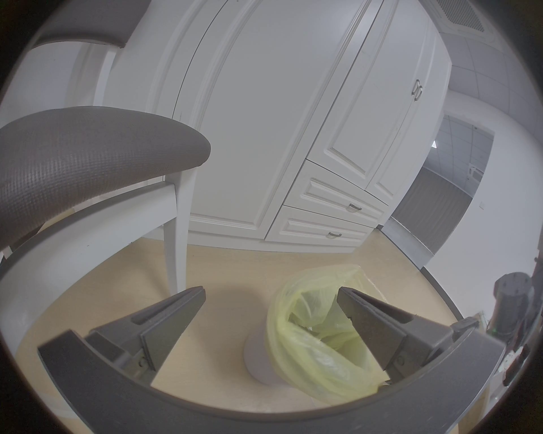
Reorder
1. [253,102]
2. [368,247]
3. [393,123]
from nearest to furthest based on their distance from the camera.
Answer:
1. [253,102]
2. [393,123]
3. [368,247]

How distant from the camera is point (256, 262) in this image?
0.61m

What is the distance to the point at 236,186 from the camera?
1.455 feet

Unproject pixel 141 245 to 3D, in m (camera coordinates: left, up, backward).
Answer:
(0.470, -0.102, -0.417)

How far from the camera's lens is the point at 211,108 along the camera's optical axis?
29.2 centimetres

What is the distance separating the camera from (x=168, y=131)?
90 mm

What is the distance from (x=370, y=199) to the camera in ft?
2.28

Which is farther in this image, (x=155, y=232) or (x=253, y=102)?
(x=155, y=232)

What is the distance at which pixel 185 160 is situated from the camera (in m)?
0.10

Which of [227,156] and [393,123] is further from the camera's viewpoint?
[393,123]

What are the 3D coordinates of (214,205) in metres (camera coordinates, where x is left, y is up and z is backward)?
(0.184, 0.038, -0.459)

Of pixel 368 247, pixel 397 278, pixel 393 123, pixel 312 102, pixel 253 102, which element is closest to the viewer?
pixel 253 102

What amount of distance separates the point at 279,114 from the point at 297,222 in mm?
419

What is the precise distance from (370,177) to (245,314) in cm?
75.9

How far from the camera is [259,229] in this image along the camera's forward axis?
580mm

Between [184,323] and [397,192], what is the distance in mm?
1126

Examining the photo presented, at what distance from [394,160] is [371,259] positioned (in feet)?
2.86

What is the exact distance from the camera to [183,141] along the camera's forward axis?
0.311ft

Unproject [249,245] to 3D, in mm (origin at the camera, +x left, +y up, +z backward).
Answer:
(95, -125, -629)

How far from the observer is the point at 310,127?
39.2cm

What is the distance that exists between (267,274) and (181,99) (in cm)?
64.0

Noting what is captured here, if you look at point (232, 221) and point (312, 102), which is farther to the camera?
point (232, 221)

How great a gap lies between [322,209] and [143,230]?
614mm
